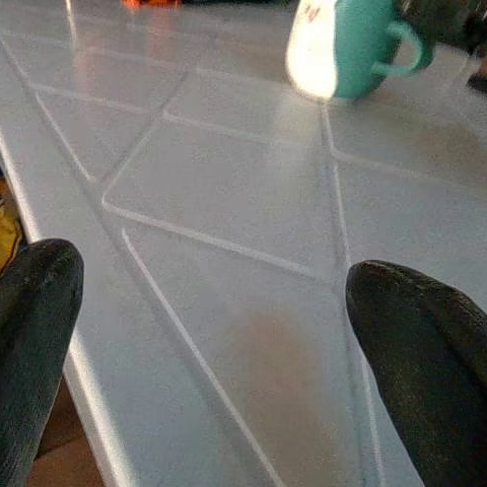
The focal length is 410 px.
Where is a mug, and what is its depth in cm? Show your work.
Position in the image: (344, 41)
Endpoints: (287, 49), (432, 49)
Size in pixels = 432 - 287 = 145 px
Actual size ≈ 9.8 cm
Distance from the camera = focal length × actual size / size in pixels = 410 × 9.8 / 145 = 27.7 cm
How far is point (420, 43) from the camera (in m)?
0.26
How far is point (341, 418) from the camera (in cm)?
11.5
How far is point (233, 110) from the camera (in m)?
0.28
